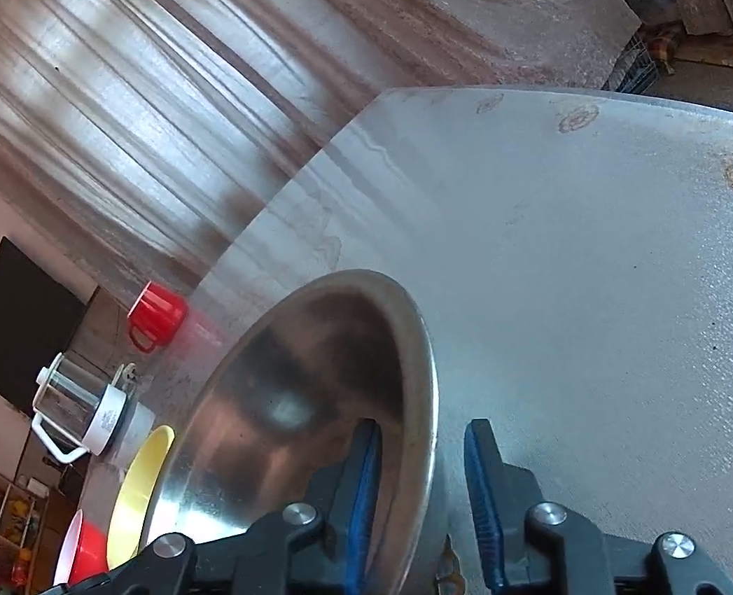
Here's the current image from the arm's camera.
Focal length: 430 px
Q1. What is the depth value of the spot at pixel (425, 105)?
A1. Maybe 17.2in.

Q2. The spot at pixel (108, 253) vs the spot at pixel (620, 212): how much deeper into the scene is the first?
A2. Estimated 61.7in.

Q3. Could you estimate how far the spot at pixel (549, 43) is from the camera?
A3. 49.7in, roughly.

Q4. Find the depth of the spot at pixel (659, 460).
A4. 3.4in, roughly.

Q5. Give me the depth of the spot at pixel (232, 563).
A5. Looks like 2.7in.

